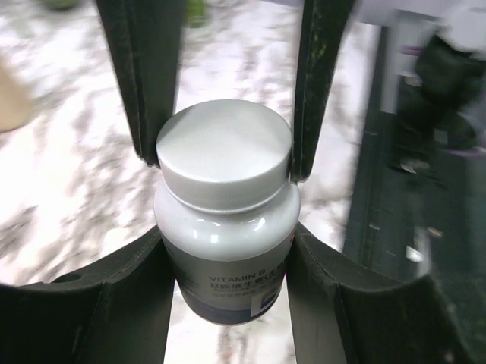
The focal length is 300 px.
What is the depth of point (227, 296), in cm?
10.4
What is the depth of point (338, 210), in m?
0.39
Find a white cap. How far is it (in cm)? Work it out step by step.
Location: (223, 149)
Opposite edges: (158, 156), (288, 156)
Apparent span = 288 - 158 = 130 px
Real span ~ 3.4 cm
Distance = focal length * real span / apparent span = 300 * 3.4 / 130 = 7.8 cm
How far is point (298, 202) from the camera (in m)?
0.10
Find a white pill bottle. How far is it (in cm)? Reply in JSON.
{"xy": [228, 201], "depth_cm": 7.5}
